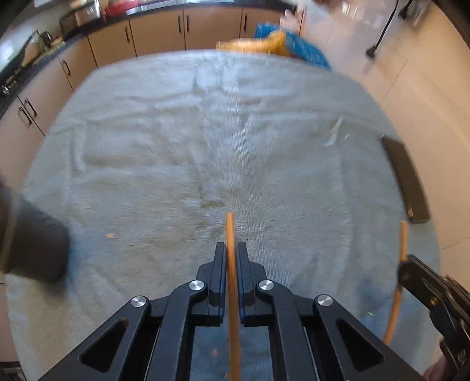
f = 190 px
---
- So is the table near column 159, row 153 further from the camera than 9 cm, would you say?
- Yes.
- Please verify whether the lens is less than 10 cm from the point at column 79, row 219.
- No.
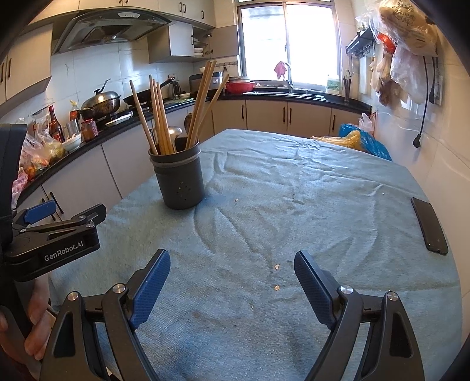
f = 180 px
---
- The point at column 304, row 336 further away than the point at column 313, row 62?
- No.
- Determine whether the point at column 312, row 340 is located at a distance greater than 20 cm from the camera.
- No.
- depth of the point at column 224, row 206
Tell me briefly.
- Around 29.4 cm.
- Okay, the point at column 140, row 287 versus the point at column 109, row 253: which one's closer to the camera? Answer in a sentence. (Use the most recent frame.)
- The point at column 140, row 287 is closer.
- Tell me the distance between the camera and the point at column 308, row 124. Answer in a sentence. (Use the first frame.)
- I'd say 24.5 cm.
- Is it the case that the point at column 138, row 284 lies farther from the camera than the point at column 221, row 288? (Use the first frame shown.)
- Yes.
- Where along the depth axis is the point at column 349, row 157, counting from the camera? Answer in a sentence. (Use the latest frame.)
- The point at column 349, row 157 sits about 43.9 cm away.
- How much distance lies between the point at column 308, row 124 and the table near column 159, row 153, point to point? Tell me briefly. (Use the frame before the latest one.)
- Best guess: 20.4 cm.
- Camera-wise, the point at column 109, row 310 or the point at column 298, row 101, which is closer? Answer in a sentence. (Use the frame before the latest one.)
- The point at column 109, row 310 sits closer.
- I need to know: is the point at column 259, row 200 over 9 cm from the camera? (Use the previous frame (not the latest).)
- Yes.
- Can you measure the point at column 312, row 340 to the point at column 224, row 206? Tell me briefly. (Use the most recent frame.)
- Best guess: 23.1 cm.
